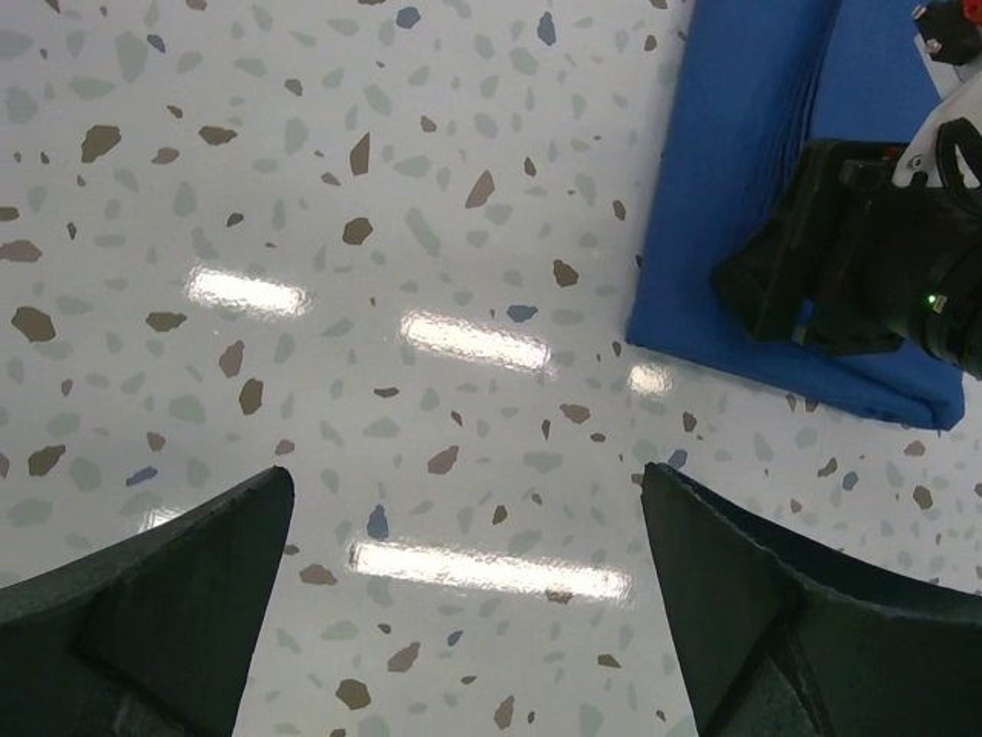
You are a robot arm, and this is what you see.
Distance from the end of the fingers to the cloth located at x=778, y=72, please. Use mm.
~398 millimetres
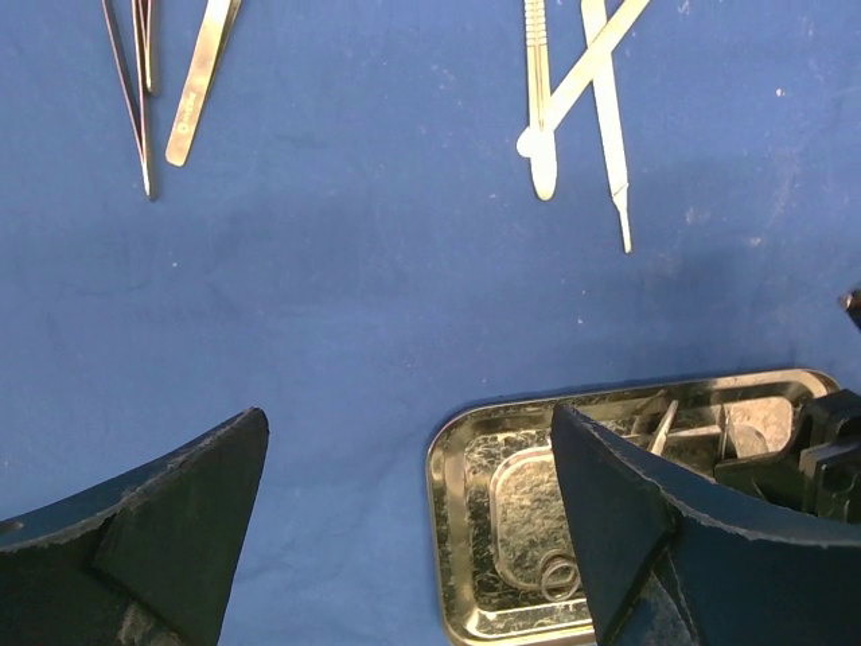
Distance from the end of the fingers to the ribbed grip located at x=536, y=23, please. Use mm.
~199 millimetres
